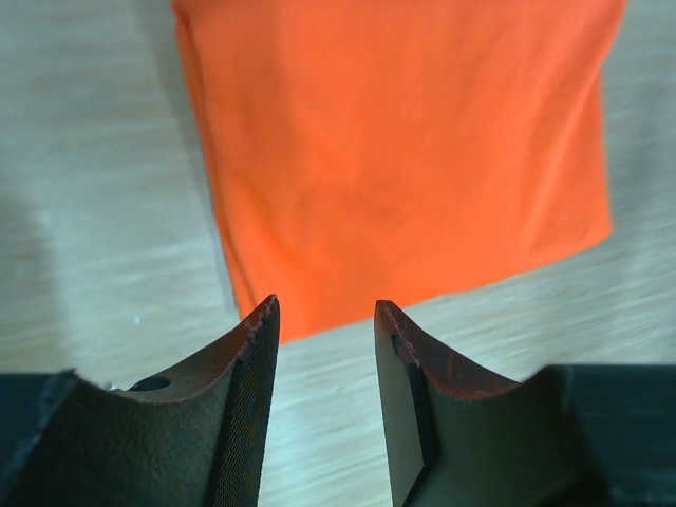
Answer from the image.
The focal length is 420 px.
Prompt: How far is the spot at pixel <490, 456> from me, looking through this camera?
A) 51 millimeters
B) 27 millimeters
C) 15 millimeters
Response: A)

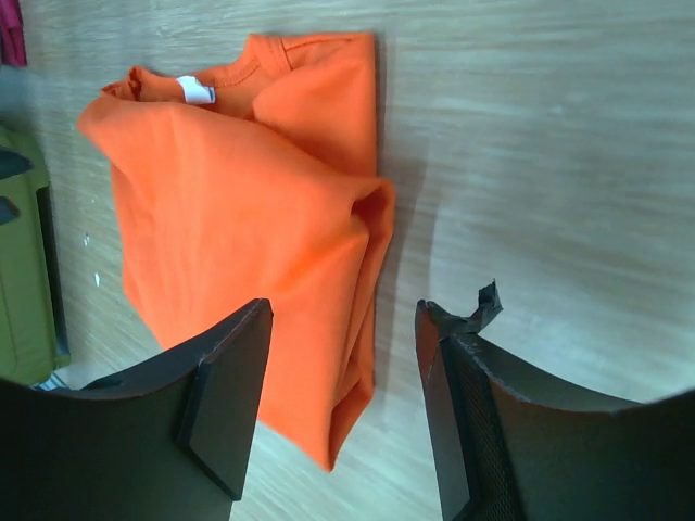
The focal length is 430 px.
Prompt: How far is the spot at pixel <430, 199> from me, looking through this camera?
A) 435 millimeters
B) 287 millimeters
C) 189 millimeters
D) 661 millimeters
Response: C)

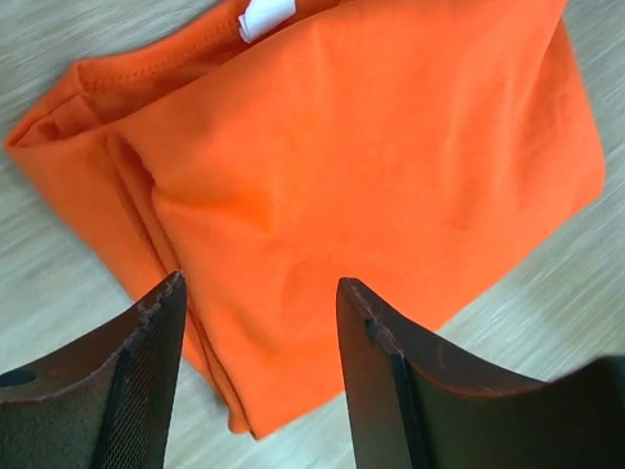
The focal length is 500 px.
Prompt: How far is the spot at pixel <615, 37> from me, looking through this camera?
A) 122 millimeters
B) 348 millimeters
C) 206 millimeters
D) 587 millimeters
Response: B)

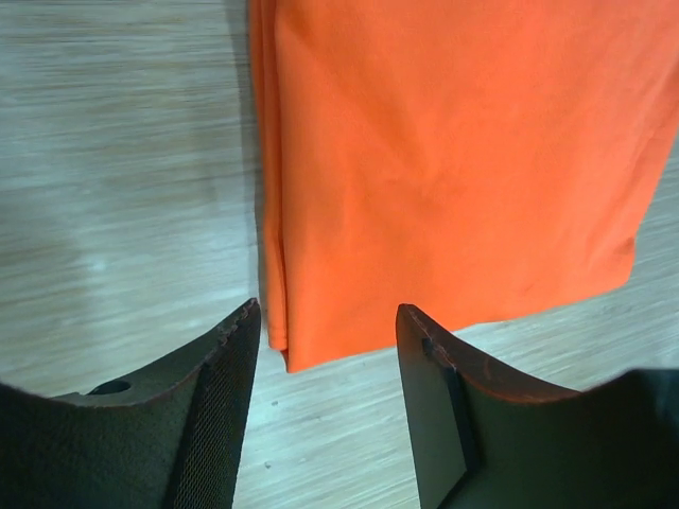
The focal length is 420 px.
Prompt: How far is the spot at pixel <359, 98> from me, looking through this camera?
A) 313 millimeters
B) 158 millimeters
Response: B)

